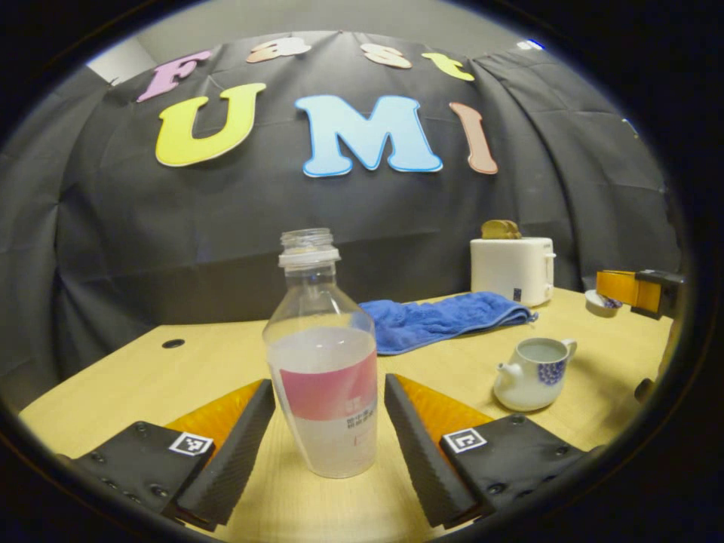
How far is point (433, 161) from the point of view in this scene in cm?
51.0

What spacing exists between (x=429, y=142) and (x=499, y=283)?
1.390 feet

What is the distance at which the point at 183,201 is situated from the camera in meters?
0.434

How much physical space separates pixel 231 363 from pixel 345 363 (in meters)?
0.328

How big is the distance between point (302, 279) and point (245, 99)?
2.135 ft

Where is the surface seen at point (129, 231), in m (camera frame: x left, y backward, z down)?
(0.615, -0.412, -0.133)

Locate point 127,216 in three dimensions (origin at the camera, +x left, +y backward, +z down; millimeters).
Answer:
(625, -405, -181)

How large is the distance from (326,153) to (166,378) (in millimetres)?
595

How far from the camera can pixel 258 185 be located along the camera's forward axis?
0.461 metres

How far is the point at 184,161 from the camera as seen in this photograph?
413 millimetres

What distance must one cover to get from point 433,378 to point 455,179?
0.508 metres

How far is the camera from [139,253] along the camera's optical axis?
0.428 metres

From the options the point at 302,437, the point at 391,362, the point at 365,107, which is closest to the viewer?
the point at 302,437

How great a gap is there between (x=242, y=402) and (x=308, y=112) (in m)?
0.626

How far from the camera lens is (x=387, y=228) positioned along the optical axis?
519 millimetres

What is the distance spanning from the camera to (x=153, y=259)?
1.435 ft

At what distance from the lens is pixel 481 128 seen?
515 millimetres

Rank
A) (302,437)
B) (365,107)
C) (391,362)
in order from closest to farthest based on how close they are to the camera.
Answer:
1. (302,437)
2. (391,362)
3. (365,107)

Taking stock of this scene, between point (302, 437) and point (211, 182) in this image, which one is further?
point (211, 182)

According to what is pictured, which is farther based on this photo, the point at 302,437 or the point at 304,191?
the point at 304,191

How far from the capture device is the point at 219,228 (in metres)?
0.460

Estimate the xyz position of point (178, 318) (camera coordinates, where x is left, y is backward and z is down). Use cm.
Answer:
(46.5, -47.5, 13.9)

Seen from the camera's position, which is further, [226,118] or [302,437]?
[226,118]
